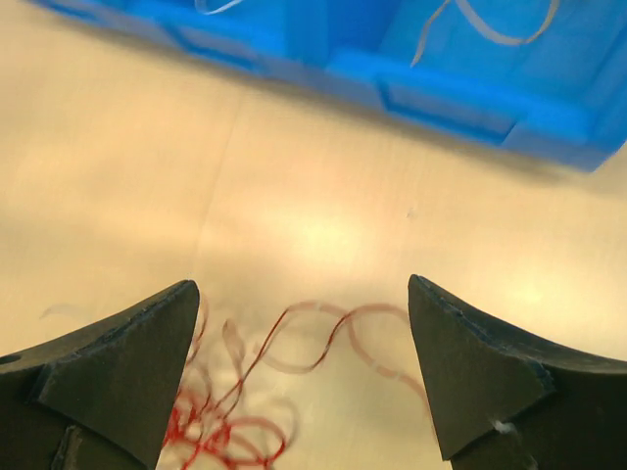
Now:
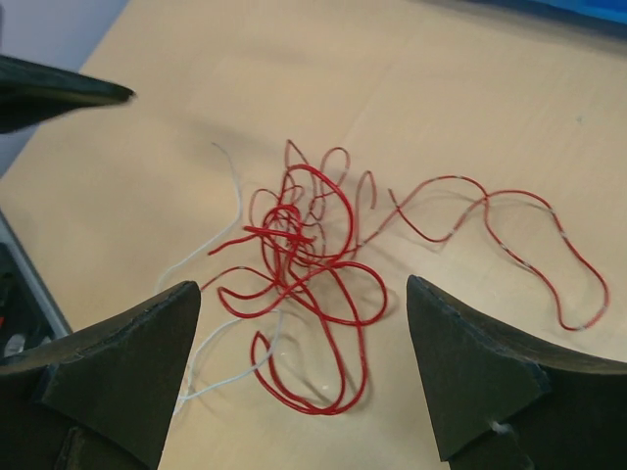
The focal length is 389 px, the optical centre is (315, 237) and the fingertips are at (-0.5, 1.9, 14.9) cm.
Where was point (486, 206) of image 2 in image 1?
[349, 324]
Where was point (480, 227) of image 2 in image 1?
[348, 346]
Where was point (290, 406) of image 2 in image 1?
out of view
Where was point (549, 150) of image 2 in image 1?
[390, 256]
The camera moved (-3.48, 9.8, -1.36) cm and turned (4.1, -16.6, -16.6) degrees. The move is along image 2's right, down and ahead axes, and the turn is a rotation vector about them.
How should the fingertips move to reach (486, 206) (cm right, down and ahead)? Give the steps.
Match in image 1: (349, 324)
Lens distortion: small
Corrected for the turn = (349, 324) rotated by (-4.1, 16.6, 16.6) degrees = (435, 384)
Parallax in y = 384 - 206 = 178 px
Pixels from centre = 384 - 237 = 147 px
Depth = (focal length · move down - pixels from centre · move ahead) / parallax = (389 · 9.8 - 147 · (-1.36)) / 178 = (3812.2 - (-199.92)) / 178 = 4012.12 / 178 = 22.5 cm
Right of the camera = (x - centre x) · depth / focal length = (486 - 315) · 22.5 / 389 = 9.9 cm
Down from the camera = (y - centre y) · depth / focal length = (206 - 237) · 22.5 / 389 = -1.8 cm
Offset = (right, down, depth) - fingertips = (9.9, -1.8, 22.5) - (-0.5, 1.9, 14.9) = (10.4, -3.7, 7.6) cm
Between the fingers? no
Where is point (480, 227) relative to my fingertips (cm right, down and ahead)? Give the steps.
Match in image 1: (348, 346)
Lens distortion: small
Corrected for the turn = (348, 346) rotated by (-4.1, 16.6, 16.6) degrees = (428, 406)
Parallax in y = 406 - 227 = 179 px
Pixels from centre = 406 - 237 = 169 px
Depth = (focal length · move down - pixels from centre · move ahead) / parallax = (389 · 9.8 - 169 · (-1.36)) / 179 = (3812.2 - (-229.84)) / 179 = 4042.04 / 179 = 22.6 cm
Right of the camera = (x - centre x) · depth / focal length = (480 - 315) · 22.6 / 389 = 9.6 cm
Down from the camera = (y - centre y) · depth / focal length = (227 - 237) · 22.6 / 389 = -0.6 cm
Offset = (right, down, depth) - fingertips = (9.6, -0.6, 22.6) - (-0.5, 1.9, 14.9) = (10.1, -2.5, 7.7) cm
Between the fingers? no
